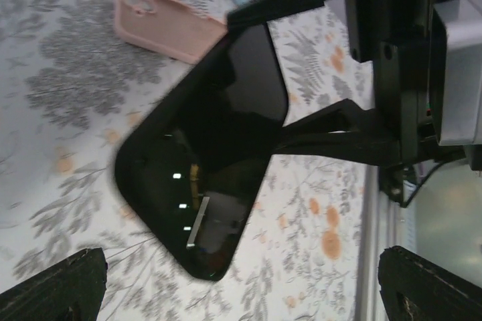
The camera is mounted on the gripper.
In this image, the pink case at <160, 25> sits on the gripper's left.
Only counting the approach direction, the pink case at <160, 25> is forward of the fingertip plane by 29.0 cm.
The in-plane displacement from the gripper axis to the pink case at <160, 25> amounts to 9.2 cm to the left and 7.2 cm up.
